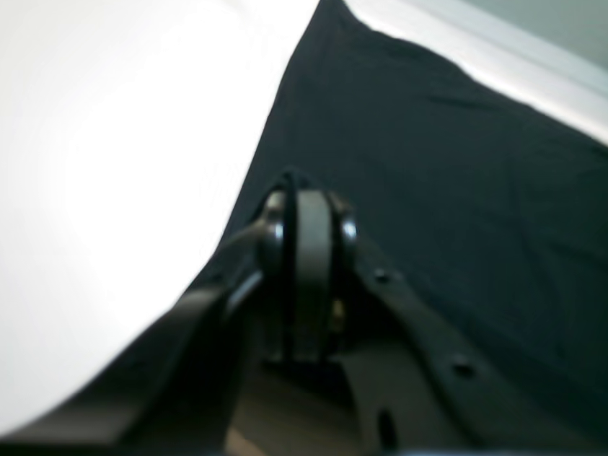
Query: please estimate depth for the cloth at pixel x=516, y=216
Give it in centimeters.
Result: That's 37.7 centimeters.
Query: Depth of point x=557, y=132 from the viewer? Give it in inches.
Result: The depth is 17.8 inches.
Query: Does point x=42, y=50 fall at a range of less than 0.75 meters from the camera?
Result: yep
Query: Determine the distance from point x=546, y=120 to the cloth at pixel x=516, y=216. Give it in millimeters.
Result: ~151 millimeters
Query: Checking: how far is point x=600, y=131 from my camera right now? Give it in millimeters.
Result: Maybe 481 millimeters.
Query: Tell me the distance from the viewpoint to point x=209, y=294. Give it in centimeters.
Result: It's about 8.0 centimeters away.
